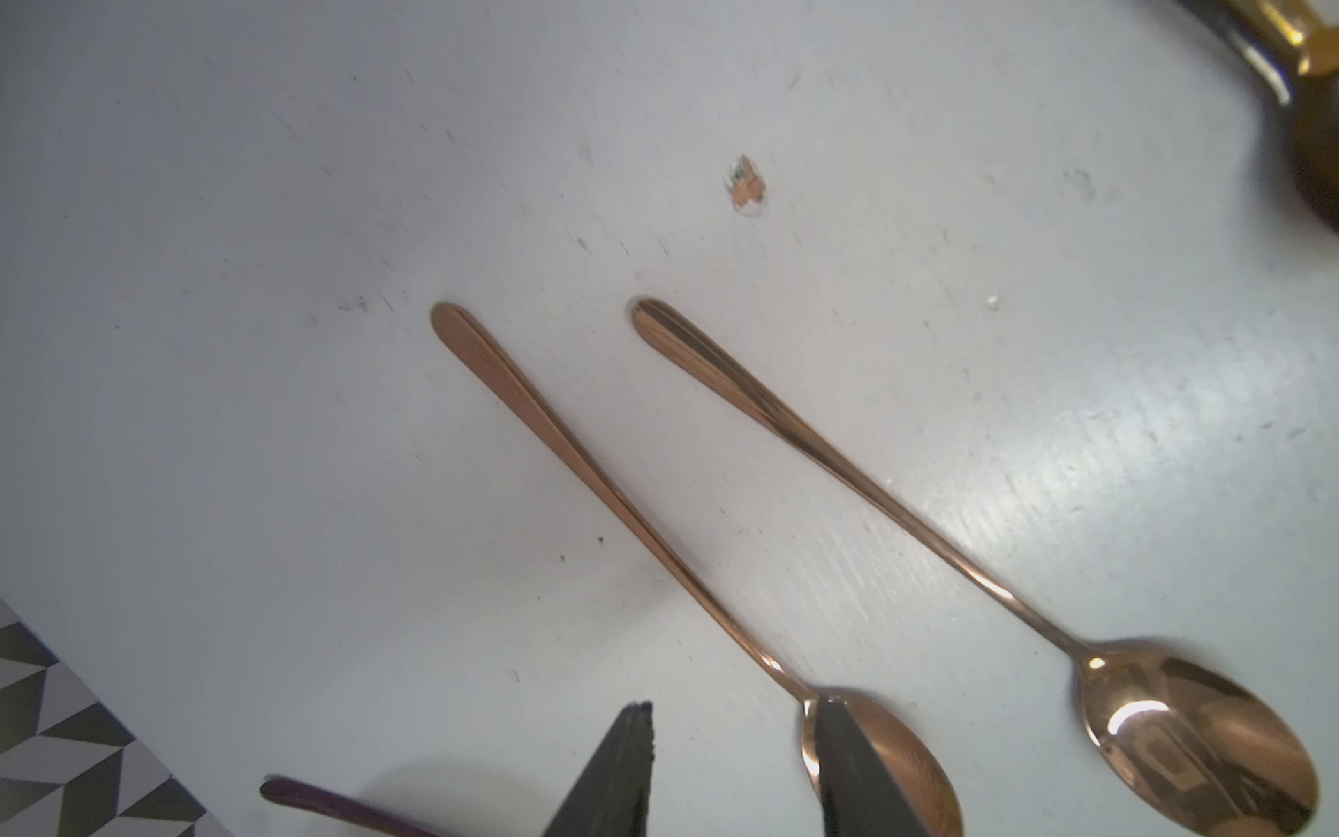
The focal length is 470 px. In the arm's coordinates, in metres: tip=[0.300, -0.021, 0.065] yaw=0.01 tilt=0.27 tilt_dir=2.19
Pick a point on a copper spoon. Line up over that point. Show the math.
Copper spoon: pixel (1197, 745)
Going straight down, the gripper lands at: (734, 576)
Offset right in the image ≈ 0.122 m
Offset up in the image ≈ -0.028 m
Image right, in the arm's axes = (cos(yaw), sin(yaw)) = (cos(0.01), sin(0.01)) = (1.000, 0.010)
Image up, in the arm's axes = (-sin(yaw), cos(yaw)) = (-0.010, 1.000)
Move = offset right * image right + offset up * image up = 0.122 * (1.000, 0.010) + (-0.028) * (-0.010, 1.000) = (0.122, -0.027) m
Target = tip + move = (0.300, -0.021) + (0.122, -0.027) = (0.422, -0.048) m
Distance to move = sqrt(0.122^2 + (-0.027)^2) = 0.125 m
Lined up already (within 0.02 m)? 0.125 >= 0.02, so no
